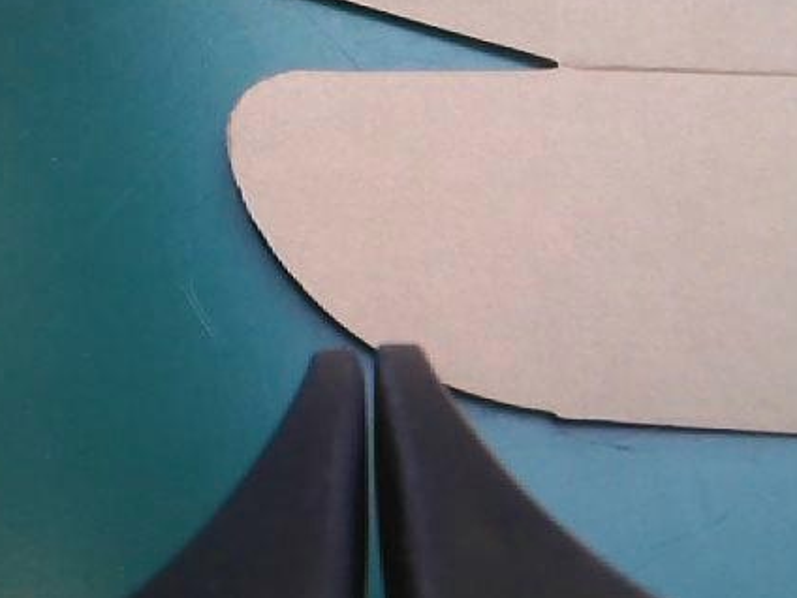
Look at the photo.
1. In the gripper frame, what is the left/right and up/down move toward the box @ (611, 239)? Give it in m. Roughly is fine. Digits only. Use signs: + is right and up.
0.07, -0.03
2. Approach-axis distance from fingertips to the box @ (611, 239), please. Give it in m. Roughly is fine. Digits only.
0.12
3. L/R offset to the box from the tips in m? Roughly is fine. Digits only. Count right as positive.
0.07
